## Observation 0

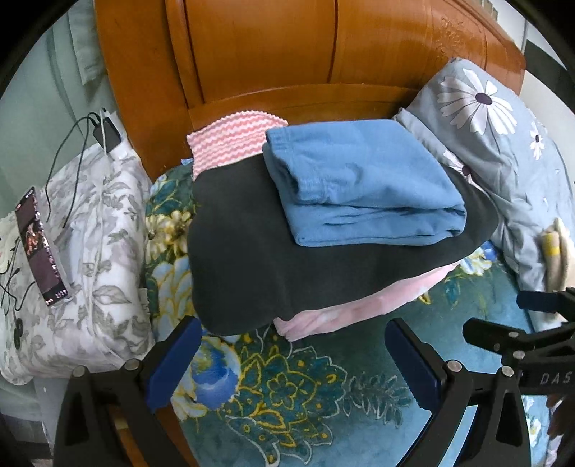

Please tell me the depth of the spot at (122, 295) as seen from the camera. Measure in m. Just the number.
0.187
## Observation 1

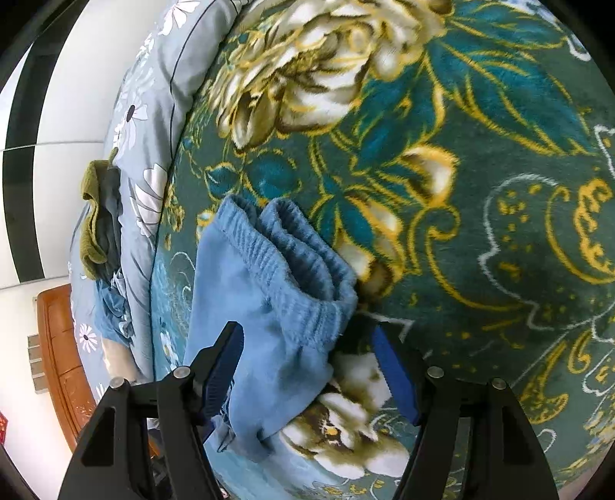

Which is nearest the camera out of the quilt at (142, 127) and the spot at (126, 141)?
quilt at (142, 127)
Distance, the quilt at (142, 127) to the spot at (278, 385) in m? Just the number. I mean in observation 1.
0.353
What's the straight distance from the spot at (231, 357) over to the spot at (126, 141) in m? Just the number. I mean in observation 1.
0.410
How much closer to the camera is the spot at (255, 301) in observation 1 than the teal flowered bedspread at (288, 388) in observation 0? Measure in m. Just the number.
0.045
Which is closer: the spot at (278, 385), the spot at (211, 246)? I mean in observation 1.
spot at (278, 385)
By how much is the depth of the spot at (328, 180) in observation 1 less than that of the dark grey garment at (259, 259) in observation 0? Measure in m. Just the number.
0.030
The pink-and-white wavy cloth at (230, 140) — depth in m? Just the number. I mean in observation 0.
0.366
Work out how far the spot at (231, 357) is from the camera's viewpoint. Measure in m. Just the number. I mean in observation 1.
0.097
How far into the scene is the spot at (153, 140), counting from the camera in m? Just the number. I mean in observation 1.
0.230
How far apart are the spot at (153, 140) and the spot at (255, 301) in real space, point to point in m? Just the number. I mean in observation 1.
0.255
